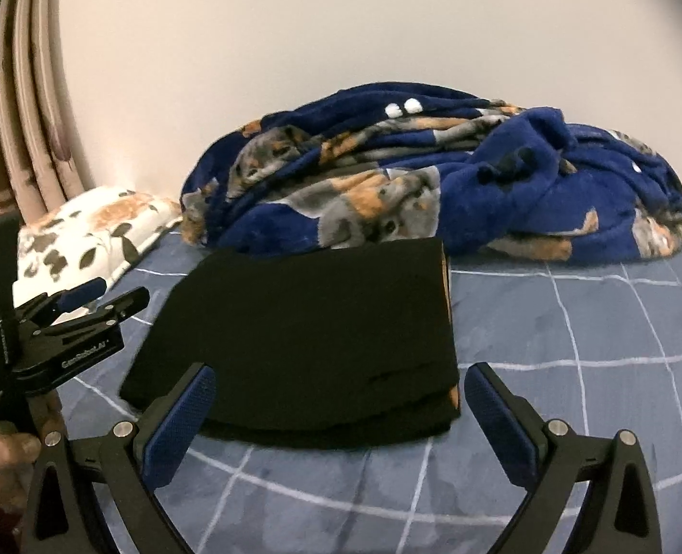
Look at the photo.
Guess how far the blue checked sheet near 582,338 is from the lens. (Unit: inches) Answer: about 8.0 in
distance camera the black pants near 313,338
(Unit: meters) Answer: about 0.239 m
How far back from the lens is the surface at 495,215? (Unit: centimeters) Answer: about 27.1 cm
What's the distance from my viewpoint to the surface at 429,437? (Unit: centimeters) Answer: about 17.7 cm
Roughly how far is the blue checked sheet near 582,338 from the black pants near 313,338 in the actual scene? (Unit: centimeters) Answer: about 24.9 cm
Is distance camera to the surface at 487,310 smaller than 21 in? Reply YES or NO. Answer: YES
